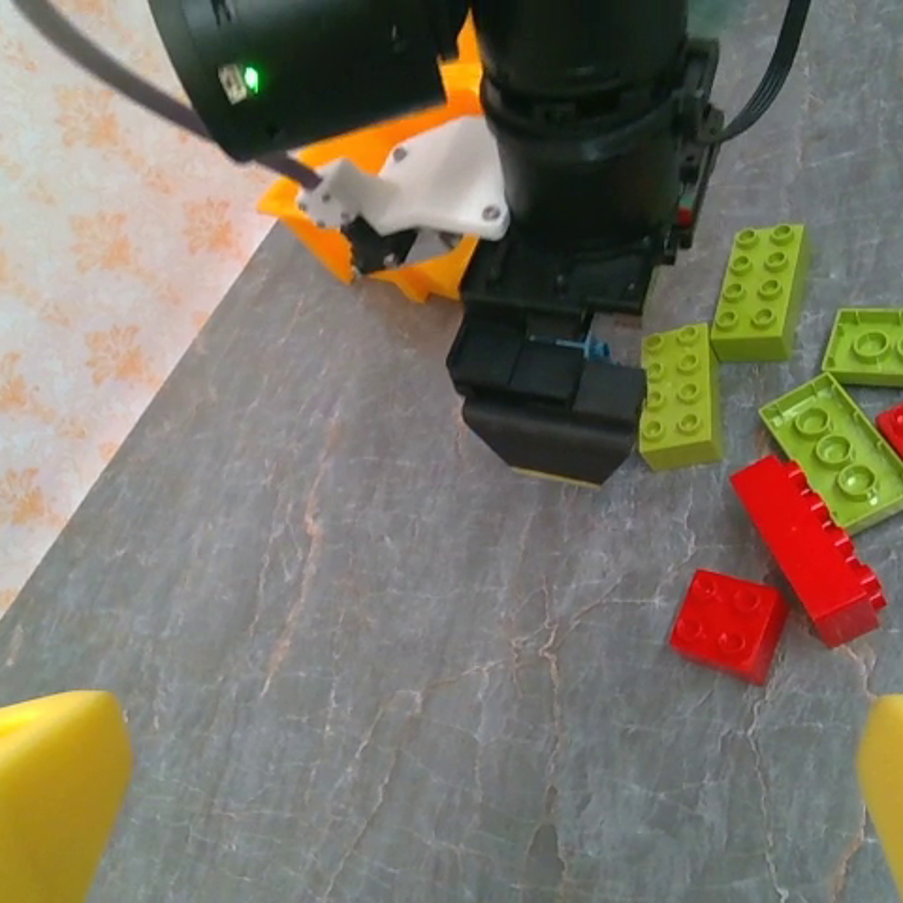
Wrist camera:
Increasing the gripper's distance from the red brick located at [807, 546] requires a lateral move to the left.
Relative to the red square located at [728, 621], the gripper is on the left.
